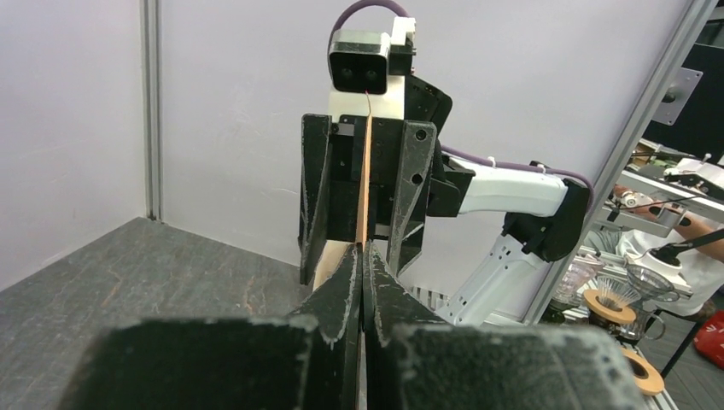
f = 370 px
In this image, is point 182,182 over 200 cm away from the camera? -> no
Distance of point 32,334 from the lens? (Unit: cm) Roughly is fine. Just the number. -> 60
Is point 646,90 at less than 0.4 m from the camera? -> no
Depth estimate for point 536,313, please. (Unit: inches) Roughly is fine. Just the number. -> 35
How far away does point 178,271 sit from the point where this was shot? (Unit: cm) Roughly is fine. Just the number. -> 81
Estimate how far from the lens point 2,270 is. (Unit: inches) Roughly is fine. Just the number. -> 26
